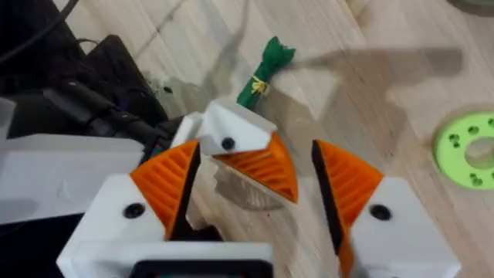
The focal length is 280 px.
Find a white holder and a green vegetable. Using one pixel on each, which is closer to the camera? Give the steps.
White holder: pixel (230, 127), depth ≈ 20.2 cm
Green vegetable: pixel (262, 72), depth ≈ 35.0 cm
Comparison: 20.2 < 35.0
Answer: white holder
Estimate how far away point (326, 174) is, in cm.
14.8
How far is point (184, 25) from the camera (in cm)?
38.5
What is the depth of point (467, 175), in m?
0.314
